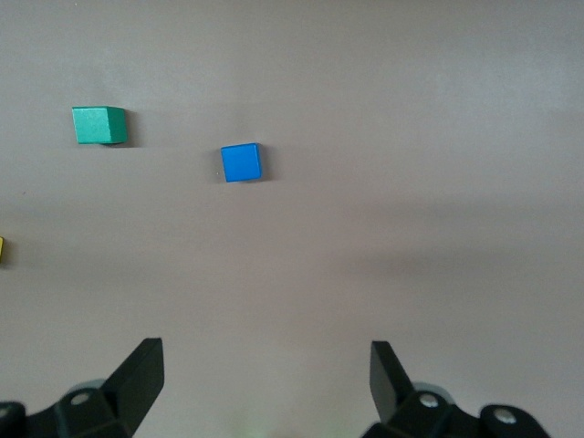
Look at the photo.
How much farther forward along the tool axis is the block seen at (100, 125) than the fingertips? ~33.9 cm
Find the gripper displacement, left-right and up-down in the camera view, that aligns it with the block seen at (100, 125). 25.1 cm to the left, 15.2 cm up
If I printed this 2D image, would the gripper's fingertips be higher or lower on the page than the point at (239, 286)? lower
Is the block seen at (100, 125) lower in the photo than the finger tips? no
